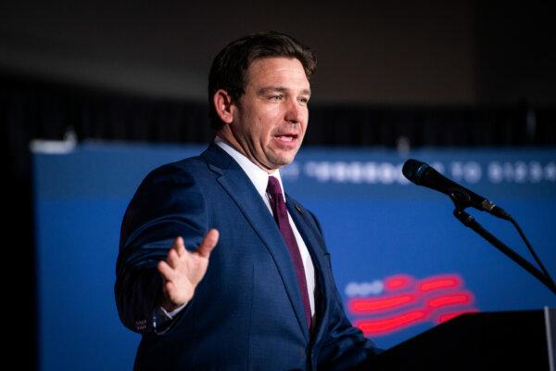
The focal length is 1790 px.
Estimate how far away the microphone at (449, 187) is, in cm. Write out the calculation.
Edge pixels: (403, 164), (509, 218)
Physical size parallel to the image plane ≈ 20.3 cm
Size in the image = √((509 - 403)² + (218 - 164)²) = 119 px
Distance from the camera = focal length · physical size / size in the image = 1790 · 20.3 / 119 = 305.4 cm
